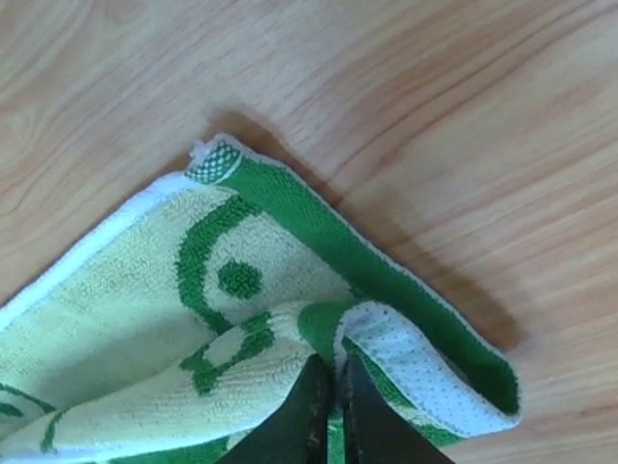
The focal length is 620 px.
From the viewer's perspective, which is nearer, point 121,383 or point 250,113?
point 250,113

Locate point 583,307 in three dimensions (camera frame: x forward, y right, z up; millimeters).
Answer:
(159, 73, -20)

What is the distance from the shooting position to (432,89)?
0.122m

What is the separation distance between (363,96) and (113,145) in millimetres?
60

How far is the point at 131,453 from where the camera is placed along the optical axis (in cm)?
21.5

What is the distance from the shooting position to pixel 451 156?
132 mm

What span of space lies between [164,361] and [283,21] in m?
0.134

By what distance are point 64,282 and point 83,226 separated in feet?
0.095

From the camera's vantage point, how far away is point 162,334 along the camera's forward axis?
0.200 meters

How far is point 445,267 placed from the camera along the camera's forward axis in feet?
0.513

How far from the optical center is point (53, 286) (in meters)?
0.191

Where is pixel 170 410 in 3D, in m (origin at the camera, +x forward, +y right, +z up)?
(0.194, -0.044, -0.057)

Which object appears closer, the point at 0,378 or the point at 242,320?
the point at 242,320

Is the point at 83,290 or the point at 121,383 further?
the point at 121,383

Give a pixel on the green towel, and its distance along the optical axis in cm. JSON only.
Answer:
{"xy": [159, 318], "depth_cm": 19.4}

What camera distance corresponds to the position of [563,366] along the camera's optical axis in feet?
0.585

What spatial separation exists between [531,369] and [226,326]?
95 mm

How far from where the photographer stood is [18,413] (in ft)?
0.864
